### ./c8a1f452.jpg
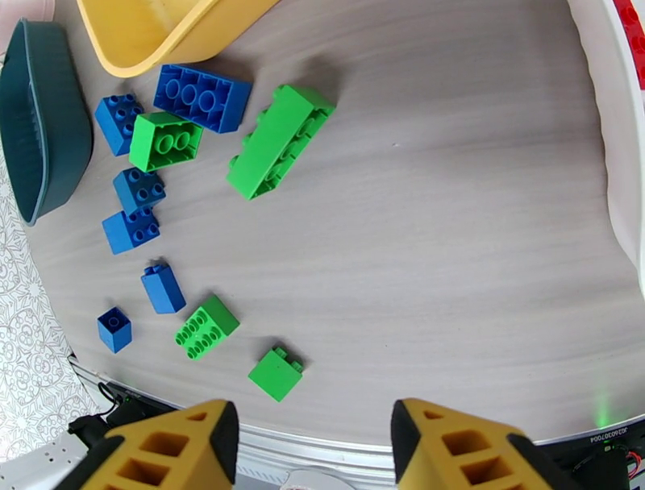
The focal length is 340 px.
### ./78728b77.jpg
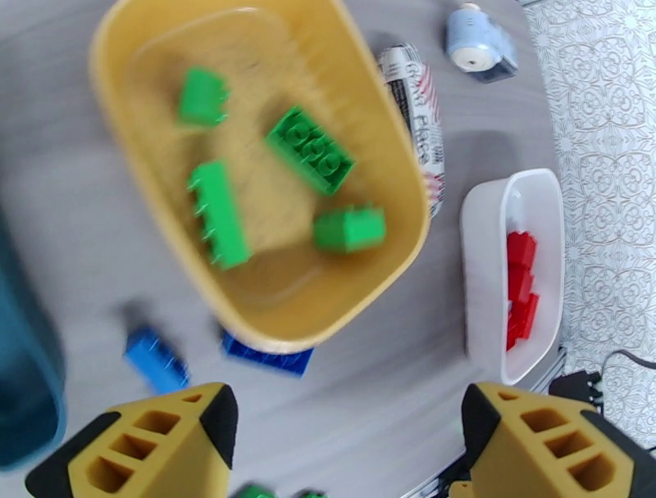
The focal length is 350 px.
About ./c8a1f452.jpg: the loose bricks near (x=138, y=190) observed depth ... 22.0 centimetres
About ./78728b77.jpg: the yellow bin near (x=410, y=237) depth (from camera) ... 24.7 centimetres
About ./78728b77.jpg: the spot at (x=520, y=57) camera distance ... 42.4 centimetres
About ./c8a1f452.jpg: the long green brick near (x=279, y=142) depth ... 15.8 centimetres
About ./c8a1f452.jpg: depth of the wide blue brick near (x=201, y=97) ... 17.6 centimetres
